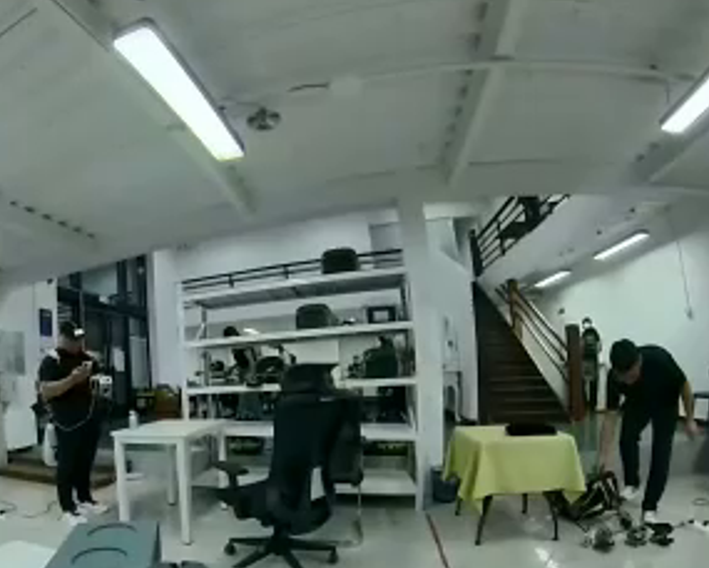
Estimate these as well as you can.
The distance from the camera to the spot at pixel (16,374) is 3.3 m.
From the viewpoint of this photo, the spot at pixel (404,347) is 3.6 m away.
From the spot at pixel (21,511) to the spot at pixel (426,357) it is 3.7 m.
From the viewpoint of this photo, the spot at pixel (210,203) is 3.7 m away.
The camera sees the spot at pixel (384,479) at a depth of 3.0 m.
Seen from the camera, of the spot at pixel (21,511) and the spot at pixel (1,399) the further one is the spot at pixel (1,399).
